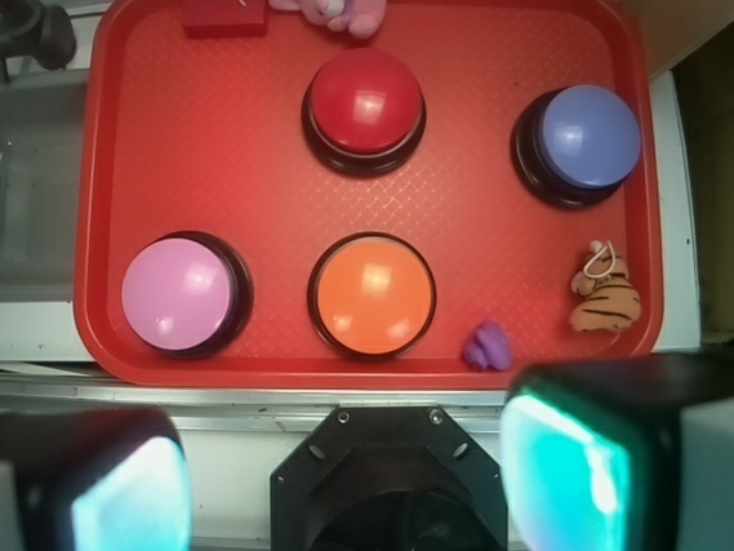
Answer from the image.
Point to a red button.
Answer: column 364, row 102
Now find how far point column 308, row 70 is from point column 603, row 234. Report lengths in m.
Answer: Around 0.245 m.
At which pixel can you see an orange button, and how far away, in m?
Answer: column 373, row 293, 0.259 m
